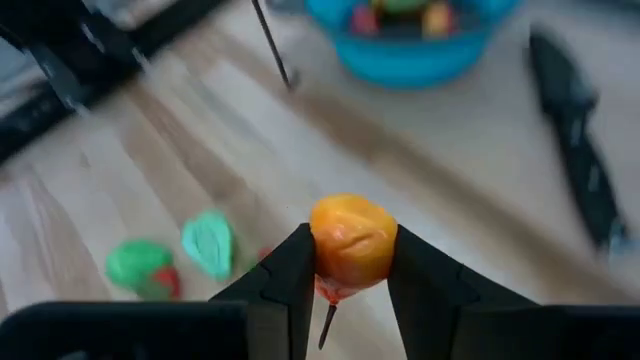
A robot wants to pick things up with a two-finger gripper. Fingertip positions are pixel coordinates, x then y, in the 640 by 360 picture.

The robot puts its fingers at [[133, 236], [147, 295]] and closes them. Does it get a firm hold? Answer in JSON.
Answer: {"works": false, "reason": "finger_hits_object"}

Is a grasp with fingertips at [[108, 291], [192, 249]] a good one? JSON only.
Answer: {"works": false, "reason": "blocked"}

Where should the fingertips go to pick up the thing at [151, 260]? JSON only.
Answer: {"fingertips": [[149, 229], [152, 317]]}

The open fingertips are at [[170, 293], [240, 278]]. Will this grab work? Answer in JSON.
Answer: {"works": false, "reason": "slips"}

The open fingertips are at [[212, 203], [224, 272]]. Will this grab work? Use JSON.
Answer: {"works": false, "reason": "slips"}

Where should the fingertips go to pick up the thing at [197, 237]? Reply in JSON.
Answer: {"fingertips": [[194, 277], [237, 214]]}

